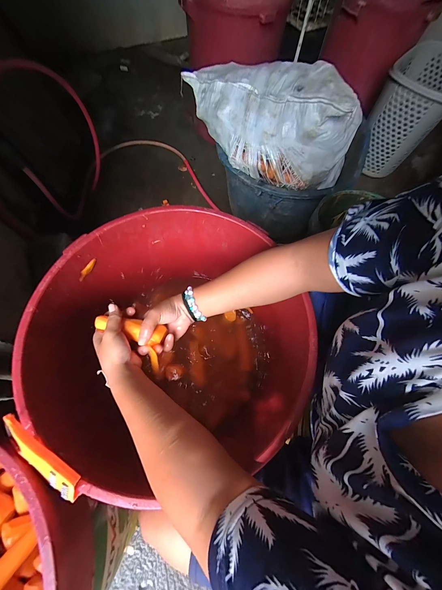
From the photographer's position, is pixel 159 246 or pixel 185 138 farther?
pixel 185 138

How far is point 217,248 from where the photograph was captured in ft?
1.75

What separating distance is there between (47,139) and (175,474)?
1.44 m

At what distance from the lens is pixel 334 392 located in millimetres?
256

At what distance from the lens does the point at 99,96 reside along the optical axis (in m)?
1.31

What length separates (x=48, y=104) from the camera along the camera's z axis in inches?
40.64

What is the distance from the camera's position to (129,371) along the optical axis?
0.34m

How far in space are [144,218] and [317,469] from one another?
442 millimetres

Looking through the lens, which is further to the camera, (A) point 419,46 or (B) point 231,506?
(A) point 419,46

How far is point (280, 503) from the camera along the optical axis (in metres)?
0.19

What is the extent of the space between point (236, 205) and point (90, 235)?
2.440ft

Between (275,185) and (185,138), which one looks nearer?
(275,185)

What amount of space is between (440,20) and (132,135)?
5.317 ft

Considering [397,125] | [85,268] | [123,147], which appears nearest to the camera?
[85,268]

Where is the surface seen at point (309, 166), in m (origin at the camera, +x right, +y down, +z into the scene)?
(0.288, -0.418, 0.771)

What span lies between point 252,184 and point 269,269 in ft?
1.93

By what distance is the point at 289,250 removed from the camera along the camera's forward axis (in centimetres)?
32.1

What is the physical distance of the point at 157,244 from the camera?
0.52 m

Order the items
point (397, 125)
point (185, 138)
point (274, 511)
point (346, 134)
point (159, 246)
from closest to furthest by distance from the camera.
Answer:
point (274, 511) < point (159, 246) < point (346, 134) < point (397, 125) < point (185, 138)

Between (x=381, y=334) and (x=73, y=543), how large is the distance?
0.42 metres

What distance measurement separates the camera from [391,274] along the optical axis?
8.51 inches

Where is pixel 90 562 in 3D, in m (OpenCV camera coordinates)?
(-0.176, 0.361, 0.319)

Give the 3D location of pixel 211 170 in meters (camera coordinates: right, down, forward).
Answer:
(-0.049, -0.668, 1.264)
